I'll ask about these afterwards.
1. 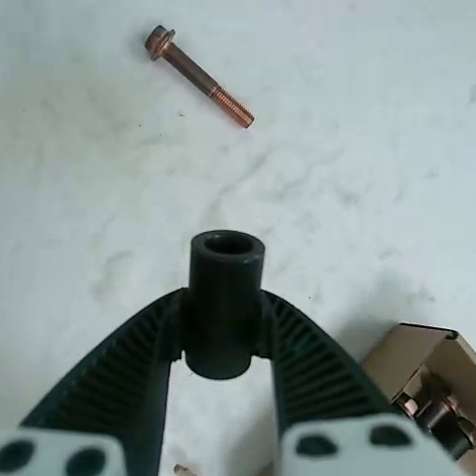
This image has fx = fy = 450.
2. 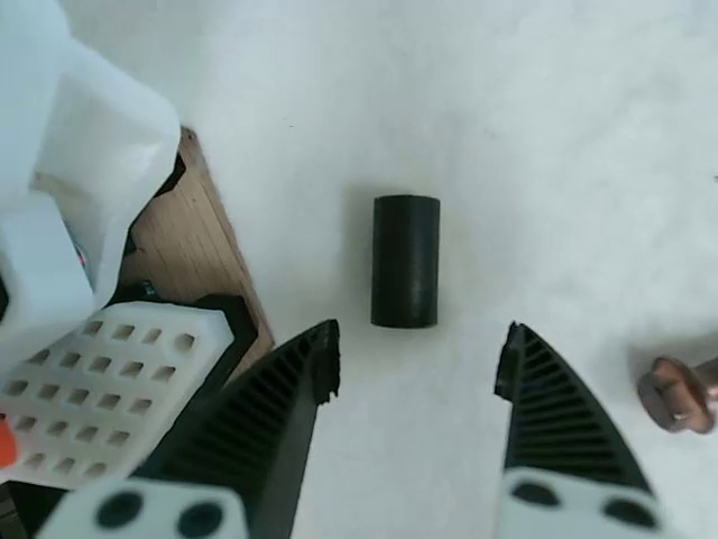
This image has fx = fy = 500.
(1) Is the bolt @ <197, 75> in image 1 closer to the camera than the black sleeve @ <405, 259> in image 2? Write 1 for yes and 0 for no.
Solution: 0
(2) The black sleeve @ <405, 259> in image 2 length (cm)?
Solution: approximately 3.6 cm
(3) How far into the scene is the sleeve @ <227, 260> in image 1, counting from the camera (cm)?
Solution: approximately 11.7 cm
